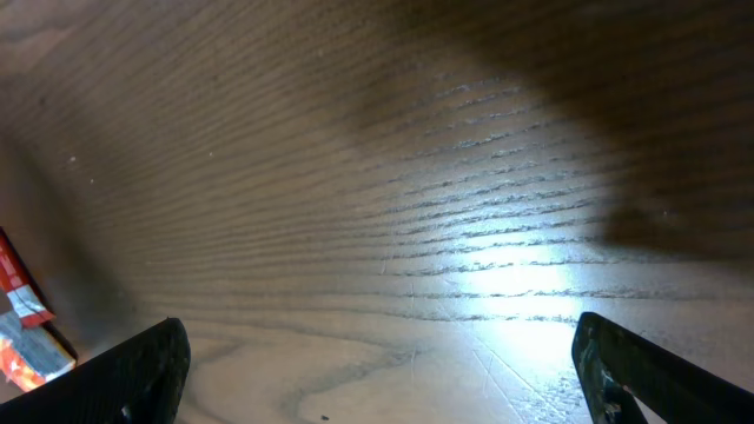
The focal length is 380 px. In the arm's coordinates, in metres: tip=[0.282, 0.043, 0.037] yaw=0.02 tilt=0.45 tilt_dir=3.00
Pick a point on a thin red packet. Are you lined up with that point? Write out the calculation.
Thin red packet: at (32, 312)
Going straight down, the gripper lands at: (435, 260)
Error right in the picture ≈ -0.341 m
Error up in the picture ≈ -0.125 m
Picture right, in the arm's axes = (cos(yaw), sin(yaw)) = (cos(0.02), sin(0.02)) = (1.000, 0.020)
Picture up, in the arm's axes = (-sin(yaw), cos(yaw)) = (-0.020, 1.000)
Move = error right · picture right + error up · picture up = -0.341 · (1.000, 0.020) + (-0.125) · (-0.020, 1.000) = (-0.339, -0.132) m
Goal = tip + move = (0.282, 0.043) + (-0.339, -0.132) = (-0.057, -0.089) m
Distance to move = √((-0.339)² + (-0.132)²) = 0.364 m
Lined up (within 0.02 m)? 0.364 ≥ 0.02, so no
